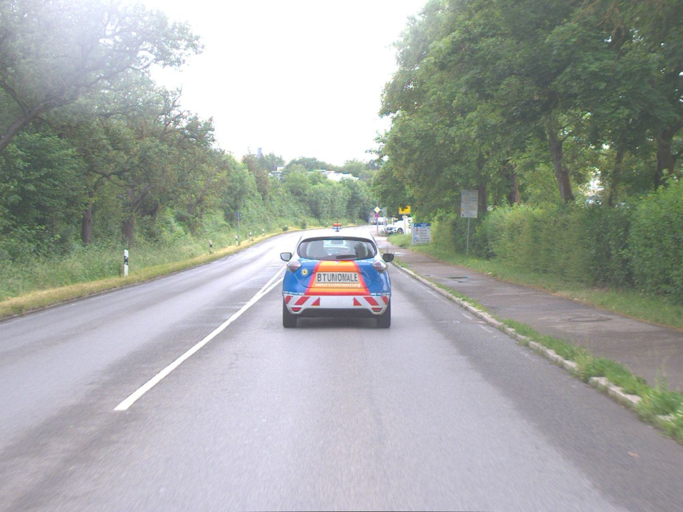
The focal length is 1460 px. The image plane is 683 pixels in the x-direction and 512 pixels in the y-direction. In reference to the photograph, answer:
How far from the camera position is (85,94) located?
44.8m

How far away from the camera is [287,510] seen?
8027 millimetres

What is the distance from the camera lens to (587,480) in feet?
29.4

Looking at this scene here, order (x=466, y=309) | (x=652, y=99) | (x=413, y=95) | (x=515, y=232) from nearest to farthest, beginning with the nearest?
(x=466, y=309) < (x=652, y=99) < (x=515, y=232) < (x=413, y=95)

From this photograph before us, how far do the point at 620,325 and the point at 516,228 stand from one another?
32964mm

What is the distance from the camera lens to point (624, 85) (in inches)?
1204

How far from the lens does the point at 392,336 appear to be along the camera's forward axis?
2088 centimetres

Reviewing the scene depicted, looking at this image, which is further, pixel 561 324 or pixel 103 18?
pixel 103 18

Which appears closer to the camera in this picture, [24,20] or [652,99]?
[652,99]

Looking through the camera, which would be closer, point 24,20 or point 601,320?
point 601,320

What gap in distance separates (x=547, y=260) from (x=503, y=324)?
72.1 feet

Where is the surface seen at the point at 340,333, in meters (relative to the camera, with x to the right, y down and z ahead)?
(-0.01, 1.12, 21.14)

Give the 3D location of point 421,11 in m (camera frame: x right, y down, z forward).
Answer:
(3.41, -10.29, 61.86)

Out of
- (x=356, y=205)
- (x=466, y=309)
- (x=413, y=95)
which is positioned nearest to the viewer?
(x=356, y=205)

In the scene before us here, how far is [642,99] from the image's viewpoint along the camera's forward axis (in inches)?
1203

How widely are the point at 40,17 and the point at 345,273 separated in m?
21.4

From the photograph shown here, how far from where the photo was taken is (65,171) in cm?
4973

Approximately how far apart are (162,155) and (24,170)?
9709 mm

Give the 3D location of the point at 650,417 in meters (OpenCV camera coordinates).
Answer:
(2.51, 1.30, 11.87)

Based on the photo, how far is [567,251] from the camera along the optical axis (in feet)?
139

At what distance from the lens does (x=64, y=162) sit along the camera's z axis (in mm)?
49625

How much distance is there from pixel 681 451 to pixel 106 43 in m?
33.3

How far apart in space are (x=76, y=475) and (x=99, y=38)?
33.2m
